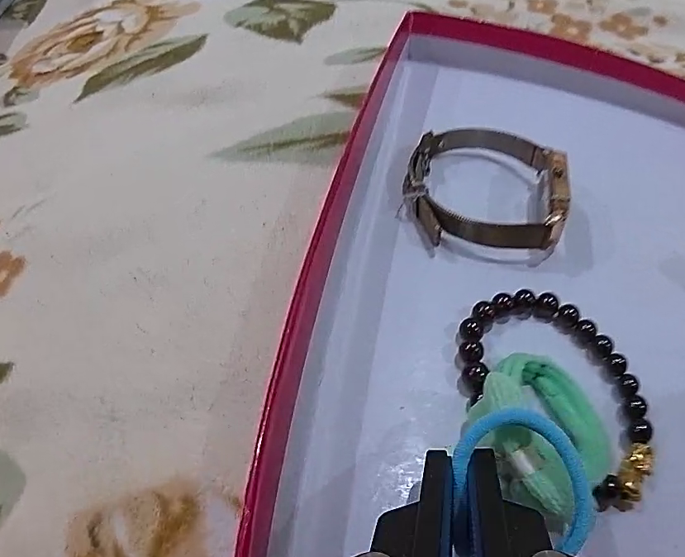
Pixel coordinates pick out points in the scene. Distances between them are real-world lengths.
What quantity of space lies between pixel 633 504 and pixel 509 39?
0.220 metres

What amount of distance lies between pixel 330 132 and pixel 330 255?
8.1cm

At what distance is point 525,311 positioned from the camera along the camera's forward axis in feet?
0.515

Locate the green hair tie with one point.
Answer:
(545,399)

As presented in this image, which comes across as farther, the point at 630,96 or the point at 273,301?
the point at 630,96

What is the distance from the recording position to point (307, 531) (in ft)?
0.395

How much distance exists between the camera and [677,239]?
17.9cm

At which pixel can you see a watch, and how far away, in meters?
(492, 201), 0.188 meters

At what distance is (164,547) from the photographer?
0.402 ft

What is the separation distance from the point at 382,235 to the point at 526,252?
0.052 metres

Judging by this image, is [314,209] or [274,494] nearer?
[274,494]

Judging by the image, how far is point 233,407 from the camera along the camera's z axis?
147 millimetres

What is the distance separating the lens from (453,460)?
0.359 feet

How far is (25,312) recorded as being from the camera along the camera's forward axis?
0.194 meters

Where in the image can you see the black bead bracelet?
(616, 366)

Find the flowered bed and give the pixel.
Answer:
(120, 267)

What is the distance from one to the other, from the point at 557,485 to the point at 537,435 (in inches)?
0.56

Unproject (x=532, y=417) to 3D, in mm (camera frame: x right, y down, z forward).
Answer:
(44, 33, 111)

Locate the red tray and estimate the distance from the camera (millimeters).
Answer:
[318, 267], 146 millimeters

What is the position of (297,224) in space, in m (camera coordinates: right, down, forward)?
(-0.017, -0.020, 0.186)

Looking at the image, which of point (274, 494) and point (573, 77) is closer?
point (274, 494)

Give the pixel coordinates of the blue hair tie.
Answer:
(554, 498)

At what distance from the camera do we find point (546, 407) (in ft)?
0.445
